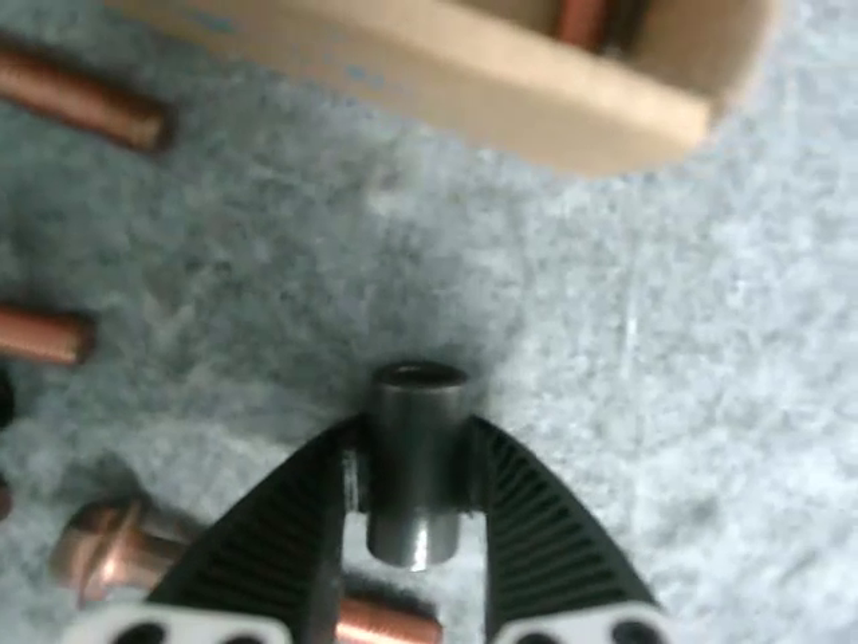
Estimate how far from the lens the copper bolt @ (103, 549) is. 117mm.
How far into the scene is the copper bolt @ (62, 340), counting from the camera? 109mm.
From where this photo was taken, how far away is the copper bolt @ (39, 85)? 100mm.
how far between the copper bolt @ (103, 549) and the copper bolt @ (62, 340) 42mm.
